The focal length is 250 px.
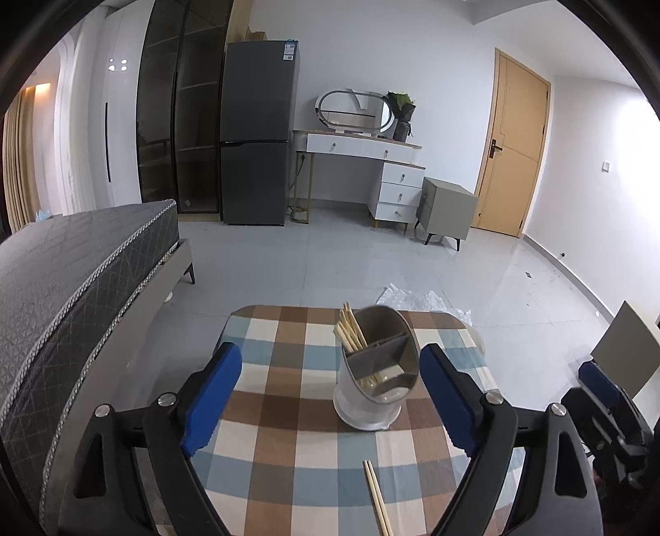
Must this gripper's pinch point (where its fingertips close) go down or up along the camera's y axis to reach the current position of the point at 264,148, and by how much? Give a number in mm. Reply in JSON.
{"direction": "up", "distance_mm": 926}

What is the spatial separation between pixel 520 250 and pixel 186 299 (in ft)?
9.775

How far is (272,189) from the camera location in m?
1.694

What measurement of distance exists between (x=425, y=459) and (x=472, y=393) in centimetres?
35.6

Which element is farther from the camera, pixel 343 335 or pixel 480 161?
pixel 480 161

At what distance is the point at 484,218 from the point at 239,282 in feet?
8.489

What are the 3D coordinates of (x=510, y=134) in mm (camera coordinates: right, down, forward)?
(1933, -1566, 1846)

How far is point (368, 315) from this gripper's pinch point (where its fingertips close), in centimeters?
22.0

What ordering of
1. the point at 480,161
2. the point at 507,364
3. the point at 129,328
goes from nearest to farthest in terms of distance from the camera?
the point at 129,328 → the point at 507,364 → the point at 480,161

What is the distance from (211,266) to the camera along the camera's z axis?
1.330 m

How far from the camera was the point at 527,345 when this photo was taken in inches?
39.52

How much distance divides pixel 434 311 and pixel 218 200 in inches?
69.77

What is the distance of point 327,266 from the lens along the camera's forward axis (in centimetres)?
145.6

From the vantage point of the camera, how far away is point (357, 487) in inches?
10.76

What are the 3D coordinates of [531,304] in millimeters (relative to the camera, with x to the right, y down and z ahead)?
(1373, 160, 1321)

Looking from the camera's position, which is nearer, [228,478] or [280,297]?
[228,478]

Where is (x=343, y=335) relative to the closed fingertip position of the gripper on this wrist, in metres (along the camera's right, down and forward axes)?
(0.018, 0.030, 0.172)

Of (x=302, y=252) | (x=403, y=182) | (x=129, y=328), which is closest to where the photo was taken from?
(x=129, y=328)

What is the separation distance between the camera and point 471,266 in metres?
1.659

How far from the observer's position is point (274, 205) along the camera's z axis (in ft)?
5.796

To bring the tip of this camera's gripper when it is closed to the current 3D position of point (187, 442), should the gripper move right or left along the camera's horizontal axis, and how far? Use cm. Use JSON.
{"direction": "left", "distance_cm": 4.2}

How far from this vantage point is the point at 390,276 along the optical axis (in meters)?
1.436

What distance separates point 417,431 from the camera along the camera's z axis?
13.99 inches

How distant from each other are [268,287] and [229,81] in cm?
138.5

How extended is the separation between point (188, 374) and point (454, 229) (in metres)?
1.906

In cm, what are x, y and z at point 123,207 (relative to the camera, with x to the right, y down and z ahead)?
(-98.1, -35.3, 88.4)

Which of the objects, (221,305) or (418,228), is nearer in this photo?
(221,305)
